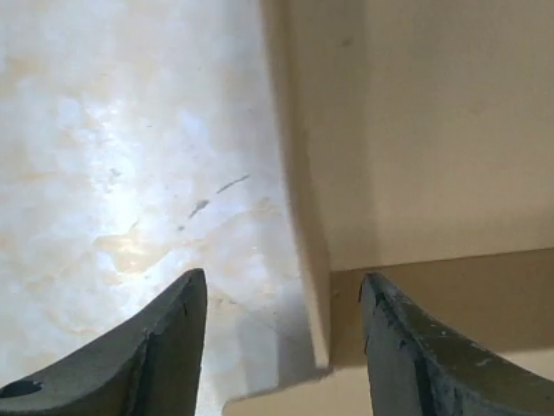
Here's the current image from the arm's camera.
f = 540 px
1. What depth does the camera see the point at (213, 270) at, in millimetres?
~299 millimetres
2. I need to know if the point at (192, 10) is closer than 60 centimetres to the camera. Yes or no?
yes
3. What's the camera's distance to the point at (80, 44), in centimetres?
~26.9 centimetres
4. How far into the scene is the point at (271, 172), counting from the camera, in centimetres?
~28.0 centimetres
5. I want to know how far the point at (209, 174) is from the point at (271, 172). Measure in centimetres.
~3.3 centimetres
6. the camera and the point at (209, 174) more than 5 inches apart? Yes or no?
yes
